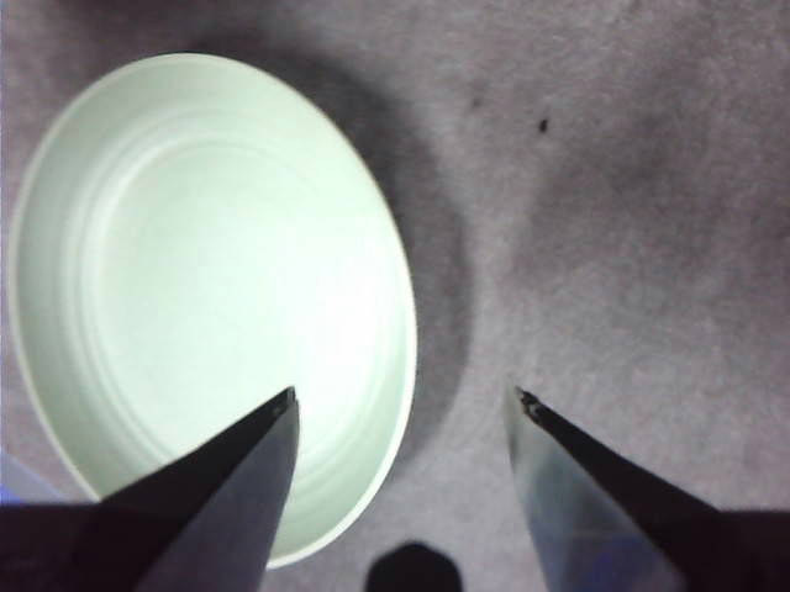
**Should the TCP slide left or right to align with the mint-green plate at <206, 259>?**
Left

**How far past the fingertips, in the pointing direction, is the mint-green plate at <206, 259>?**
Around 112 mm

